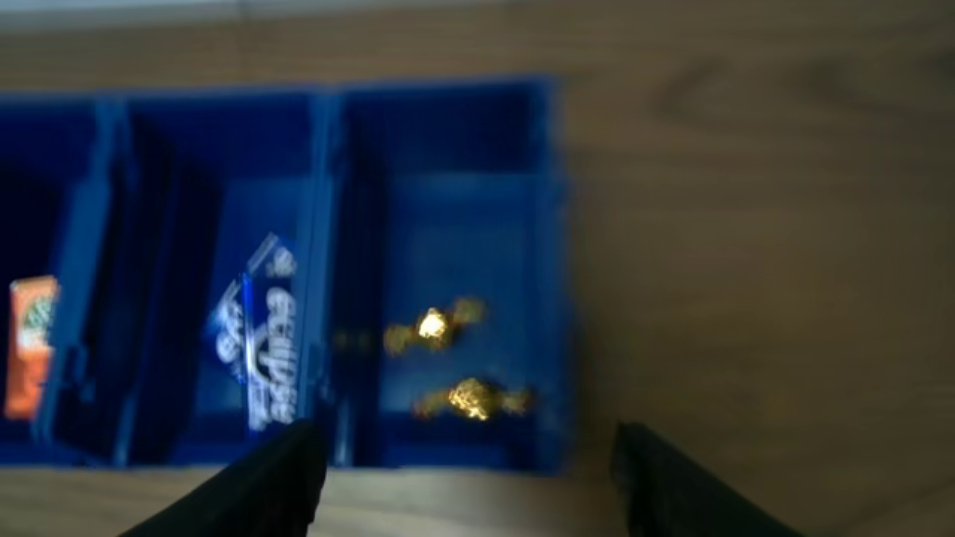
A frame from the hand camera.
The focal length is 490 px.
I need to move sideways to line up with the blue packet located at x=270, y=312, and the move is 9.9 cm to the left.
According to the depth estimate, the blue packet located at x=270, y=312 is 23.1 cm from the camera.
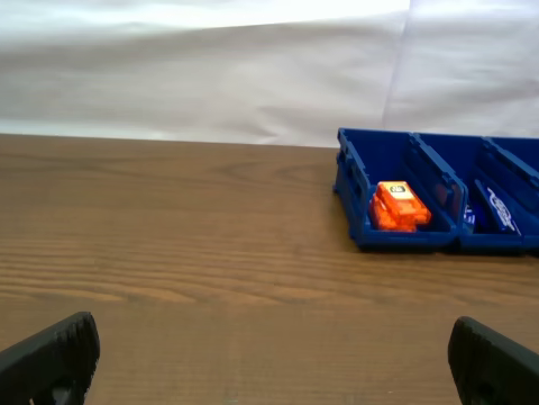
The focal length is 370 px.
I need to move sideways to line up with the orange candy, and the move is 12.2 cm to the right.
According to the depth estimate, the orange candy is 37.8 cm from the camera.
